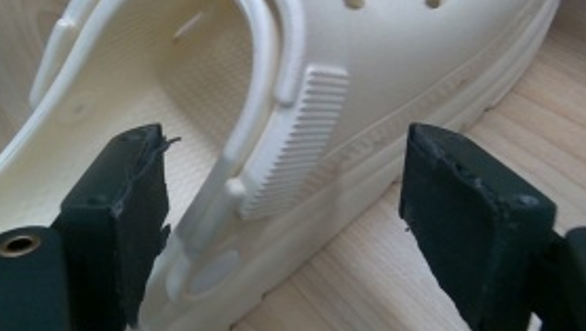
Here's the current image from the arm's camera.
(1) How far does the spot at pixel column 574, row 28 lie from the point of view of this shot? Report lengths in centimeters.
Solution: 19.0 cm or so.
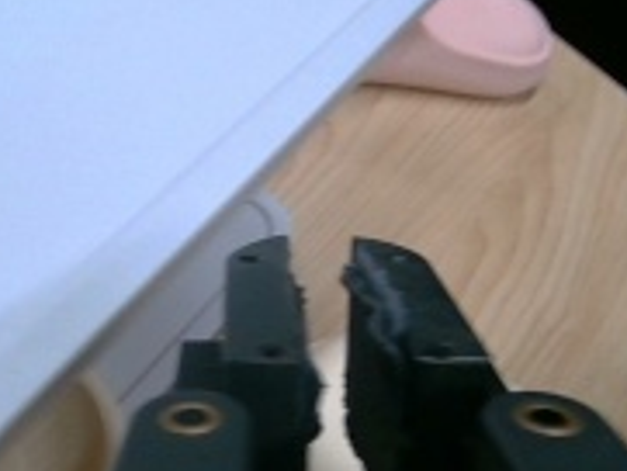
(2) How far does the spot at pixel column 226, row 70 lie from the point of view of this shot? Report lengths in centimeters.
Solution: 15.8 cm or so.
